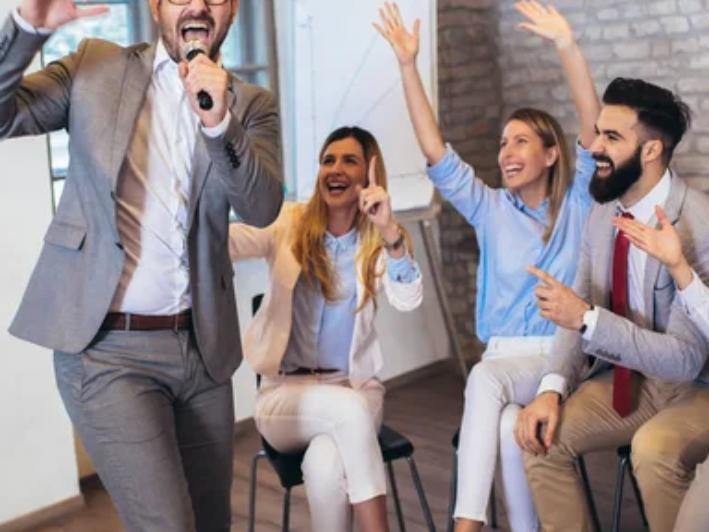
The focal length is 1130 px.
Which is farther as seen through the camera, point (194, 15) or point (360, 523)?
point (360, 523)

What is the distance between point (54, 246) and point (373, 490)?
1.13 m

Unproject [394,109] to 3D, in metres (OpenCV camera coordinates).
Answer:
(0.16, -0.62, 4.50)

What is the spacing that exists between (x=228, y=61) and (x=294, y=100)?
1.21ft

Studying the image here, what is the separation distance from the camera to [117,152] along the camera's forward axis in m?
2.16

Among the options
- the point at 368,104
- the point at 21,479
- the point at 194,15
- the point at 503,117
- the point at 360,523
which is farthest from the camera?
the point at 503,117

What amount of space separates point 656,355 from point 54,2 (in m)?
1.60

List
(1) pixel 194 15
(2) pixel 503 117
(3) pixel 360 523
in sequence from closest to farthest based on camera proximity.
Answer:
(1) pixel 194 15
(3) pixel 360 523
(2) pixel 503 117

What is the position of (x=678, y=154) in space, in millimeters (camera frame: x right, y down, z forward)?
(1383, -476, 4767)

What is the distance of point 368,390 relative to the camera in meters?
3.14

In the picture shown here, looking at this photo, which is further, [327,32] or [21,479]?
[327,32]

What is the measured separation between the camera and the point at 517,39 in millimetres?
5374

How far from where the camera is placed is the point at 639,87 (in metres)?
2.89

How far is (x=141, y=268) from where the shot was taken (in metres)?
2.24

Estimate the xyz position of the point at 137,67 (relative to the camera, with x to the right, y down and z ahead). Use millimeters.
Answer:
(-431, -395, 2258)

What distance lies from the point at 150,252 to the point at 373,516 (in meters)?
1.04

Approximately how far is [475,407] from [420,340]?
2.38 m

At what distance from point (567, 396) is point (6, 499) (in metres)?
1.90

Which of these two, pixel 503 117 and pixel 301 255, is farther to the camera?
pixel 503 117

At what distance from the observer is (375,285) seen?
10.2 ft

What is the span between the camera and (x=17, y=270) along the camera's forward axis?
12.1 feet

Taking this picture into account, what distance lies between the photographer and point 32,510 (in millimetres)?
3814

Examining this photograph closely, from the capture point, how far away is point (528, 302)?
10.6ft
